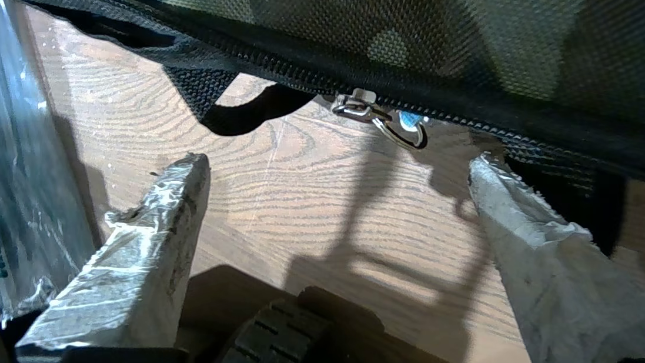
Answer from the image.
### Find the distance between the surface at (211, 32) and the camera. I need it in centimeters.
11.3

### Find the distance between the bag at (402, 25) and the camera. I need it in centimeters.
9.8

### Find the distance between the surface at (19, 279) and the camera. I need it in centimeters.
49.7

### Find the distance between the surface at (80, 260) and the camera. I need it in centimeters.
51.5

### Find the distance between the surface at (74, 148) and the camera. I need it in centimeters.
46.5

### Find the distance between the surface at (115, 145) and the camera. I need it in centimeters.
42.9

